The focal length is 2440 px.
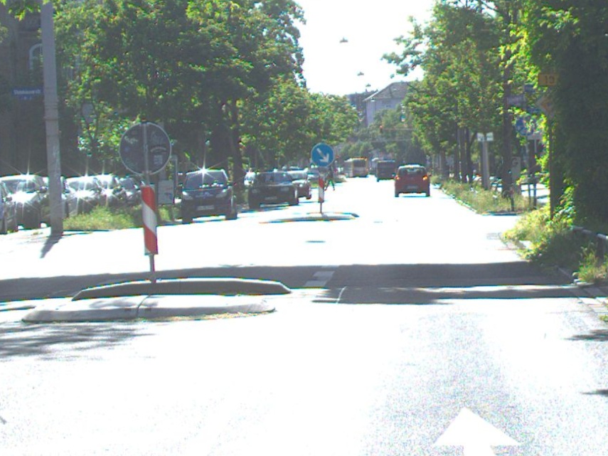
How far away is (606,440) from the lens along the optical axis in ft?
43.2

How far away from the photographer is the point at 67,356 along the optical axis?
19.5 metres

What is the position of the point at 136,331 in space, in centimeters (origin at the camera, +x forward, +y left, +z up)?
(2209, 151, -92)

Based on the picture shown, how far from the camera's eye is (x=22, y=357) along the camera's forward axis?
19.7 m

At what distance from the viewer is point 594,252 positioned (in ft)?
109

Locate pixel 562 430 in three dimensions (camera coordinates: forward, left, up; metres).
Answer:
(13.60, -1.45, -1.13)

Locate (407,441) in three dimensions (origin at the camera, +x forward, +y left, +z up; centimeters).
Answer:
(1323, -56, -115)

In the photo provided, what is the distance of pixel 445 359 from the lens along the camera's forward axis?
18.4 m

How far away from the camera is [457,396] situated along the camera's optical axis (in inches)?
614

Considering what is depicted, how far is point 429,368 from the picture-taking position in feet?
58.1

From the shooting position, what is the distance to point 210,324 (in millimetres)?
22974

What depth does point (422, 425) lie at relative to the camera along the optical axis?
1403cm
